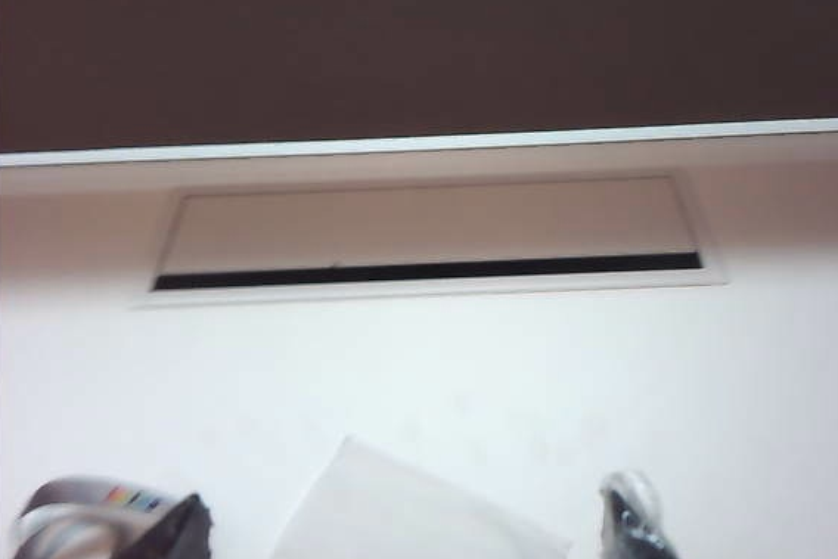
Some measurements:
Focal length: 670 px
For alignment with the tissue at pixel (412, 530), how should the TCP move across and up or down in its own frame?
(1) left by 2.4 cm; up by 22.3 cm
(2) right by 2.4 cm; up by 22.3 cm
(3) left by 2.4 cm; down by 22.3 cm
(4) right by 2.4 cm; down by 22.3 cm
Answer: 3
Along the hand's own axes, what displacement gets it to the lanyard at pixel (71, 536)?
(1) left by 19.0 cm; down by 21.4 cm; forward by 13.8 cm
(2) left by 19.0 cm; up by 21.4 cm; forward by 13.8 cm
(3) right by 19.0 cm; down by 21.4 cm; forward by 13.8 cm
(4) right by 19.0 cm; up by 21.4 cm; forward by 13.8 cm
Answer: 1
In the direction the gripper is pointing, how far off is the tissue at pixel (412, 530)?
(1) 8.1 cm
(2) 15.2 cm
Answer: 2
